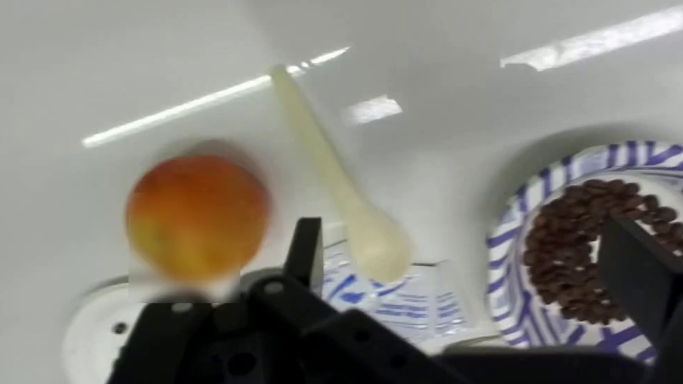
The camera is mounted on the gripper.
Q: is the apple less than 20 cm across
Return a boolean.
A: true
Q: Which horizontal direction must the apple itself travel to be centred in the picture?
A: right
